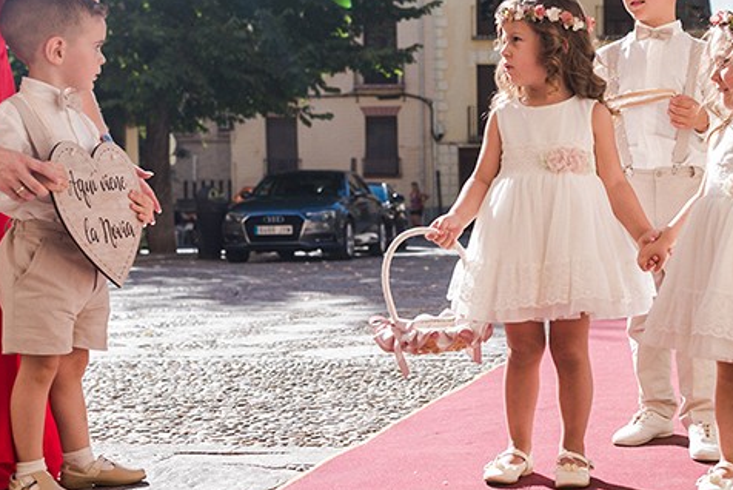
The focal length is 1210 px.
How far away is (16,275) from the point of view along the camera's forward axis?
3.65 meters

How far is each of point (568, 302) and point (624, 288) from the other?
0.67ft

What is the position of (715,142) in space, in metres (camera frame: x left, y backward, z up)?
(-1.10, -3.76, 0.32)

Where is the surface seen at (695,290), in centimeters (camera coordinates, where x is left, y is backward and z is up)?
(-98, -358, -14)

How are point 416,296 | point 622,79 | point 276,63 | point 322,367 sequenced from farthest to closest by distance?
point 276,63
point 416,296
point 322,367
point 622,79

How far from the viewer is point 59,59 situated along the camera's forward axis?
12.0ft

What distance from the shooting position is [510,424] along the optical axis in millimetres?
3965

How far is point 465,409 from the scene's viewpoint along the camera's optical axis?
17.3 ft

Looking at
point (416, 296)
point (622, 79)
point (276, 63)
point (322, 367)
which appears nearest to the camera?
point (622, 79)

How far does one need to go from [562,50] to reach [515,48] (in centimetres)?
16

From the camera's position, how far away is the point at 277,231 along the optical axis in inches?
709

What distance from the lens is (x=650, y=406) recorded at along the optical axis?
452 cm

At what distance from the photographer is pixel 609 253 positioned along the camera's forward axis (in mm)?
3846

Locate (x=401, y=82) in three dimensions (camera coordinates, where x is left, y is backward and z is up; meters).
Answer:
(-1.17, -40.90, 5.50)

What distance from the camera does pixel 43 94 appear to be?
12.1 ft

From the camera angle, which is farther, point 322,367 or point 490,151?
point 322,367

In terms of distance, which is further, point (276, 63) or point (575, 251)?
point (276, 63)

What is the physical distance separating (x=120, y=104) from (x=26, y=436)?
16.2 m

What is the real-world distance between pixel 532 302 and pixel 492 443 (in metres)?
0.90

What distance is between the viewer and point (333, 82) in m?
41.4

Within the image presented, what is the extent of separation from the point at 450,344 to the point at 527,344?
0.97ft

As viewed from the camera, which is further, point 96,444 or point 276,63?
point 276,63

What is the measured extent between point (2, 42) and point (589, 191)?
1941 millimetres
